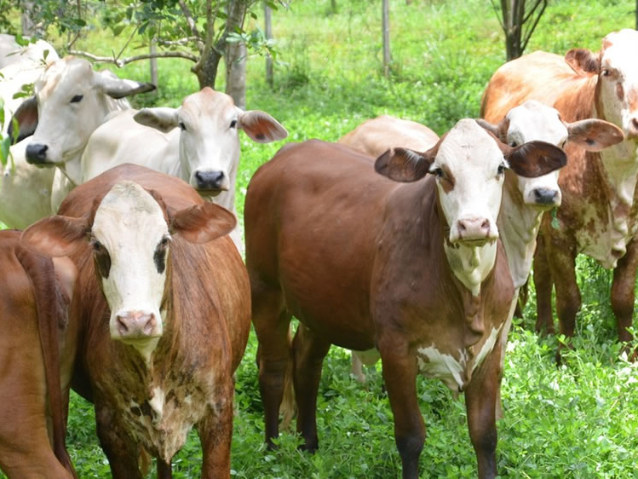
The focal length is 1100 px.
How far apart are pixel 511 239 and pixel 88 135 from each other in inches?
121

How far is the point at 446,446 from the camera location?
560cm

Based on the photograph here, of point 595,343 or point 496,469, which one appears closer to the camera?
point 496,469

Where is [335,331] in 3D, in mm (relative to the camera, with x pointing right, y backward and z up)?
(85, -5789, -486)

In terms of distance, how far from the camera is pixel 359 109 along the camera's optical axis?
15849 millimetres

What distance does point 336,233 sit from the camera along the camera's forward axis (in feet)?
18.7

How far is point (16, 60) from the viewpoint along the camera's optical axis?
1013 cm

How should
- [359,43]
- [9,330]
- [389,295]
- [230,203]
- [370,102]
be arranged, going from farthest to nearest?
1. [359,43]
2. [370,102]
3. [230,203]
4. [389,295]
5. [9,330]

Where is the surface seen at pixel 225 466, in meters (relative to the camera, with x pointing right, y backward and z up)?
(-0.40, -4.67, -0.96)

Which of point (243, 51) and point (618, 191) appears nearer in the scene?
point (618, 191)

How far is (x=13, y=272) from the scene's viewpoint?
171 inches

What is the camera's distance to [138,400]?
4447mm

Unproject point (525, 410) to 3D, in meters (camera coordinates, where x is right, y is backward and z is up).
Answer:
(1.11, -5.96, -0.92)

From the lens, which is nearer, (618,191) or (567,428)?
(567,428)

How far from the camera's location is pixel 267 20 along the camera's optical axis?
1681cm

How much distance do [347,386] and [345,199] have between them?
4.79ft

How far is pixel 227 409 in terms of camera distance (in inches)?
182

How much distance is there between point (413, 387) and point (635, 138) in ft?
8.23

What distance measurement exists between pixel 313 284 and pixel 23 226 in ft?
11.7

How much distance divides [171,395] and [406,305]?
1231 mm

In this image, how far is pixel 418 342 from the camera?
16.8 feet

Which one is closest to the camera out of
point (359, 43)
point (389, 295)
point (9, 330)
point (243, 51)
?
point (9, 330)

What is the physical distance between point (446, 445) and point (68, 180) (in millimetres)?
3491
